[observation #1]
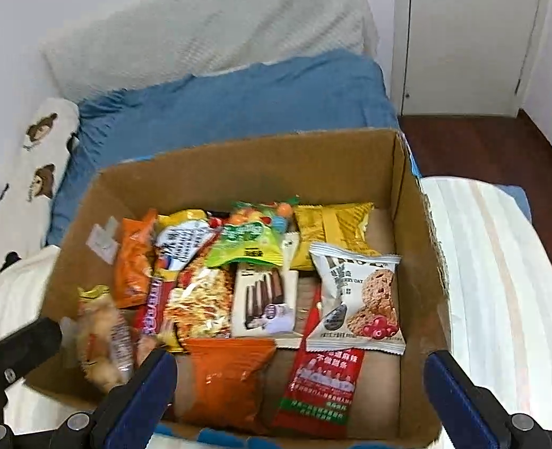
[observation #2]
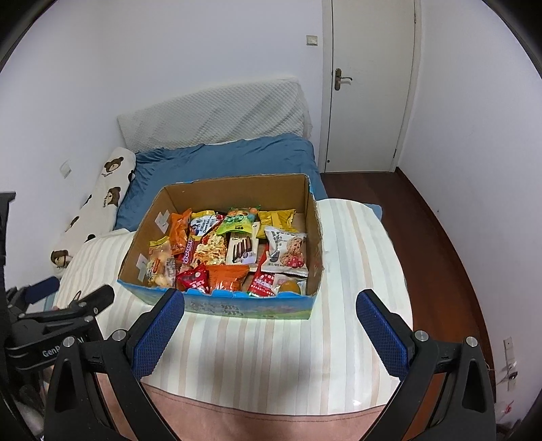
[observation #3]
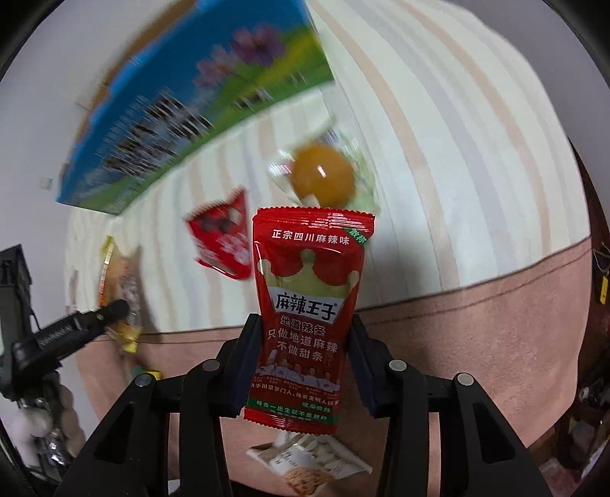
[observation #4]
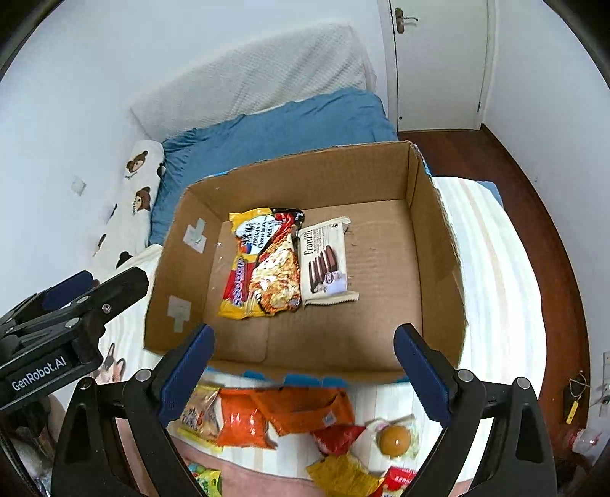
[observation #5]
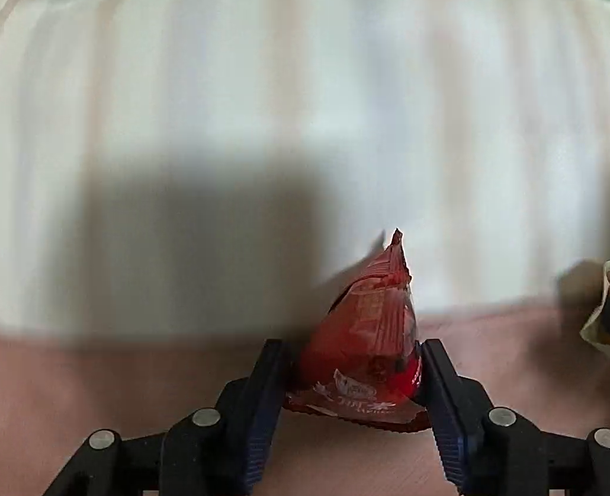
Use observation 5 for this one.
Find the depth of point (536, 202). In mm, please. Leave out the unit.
119

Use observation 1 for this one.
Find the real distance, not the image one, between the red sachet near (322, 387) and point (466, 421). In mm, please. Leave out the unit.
192

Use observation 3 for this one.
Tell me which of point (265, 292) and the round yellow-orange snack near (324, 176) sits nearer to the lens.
point (265, 292)

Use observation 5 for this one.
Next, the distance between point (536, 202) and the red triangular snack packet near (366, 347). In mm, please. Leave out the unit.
89

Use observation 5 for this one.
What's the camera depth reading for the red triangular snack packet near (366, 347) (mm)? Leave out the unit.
92

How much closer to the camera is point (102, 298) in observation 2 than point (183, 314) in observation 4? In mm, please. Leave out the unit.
182

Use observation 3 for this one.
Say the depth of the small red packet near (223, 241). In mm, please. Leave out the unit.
171

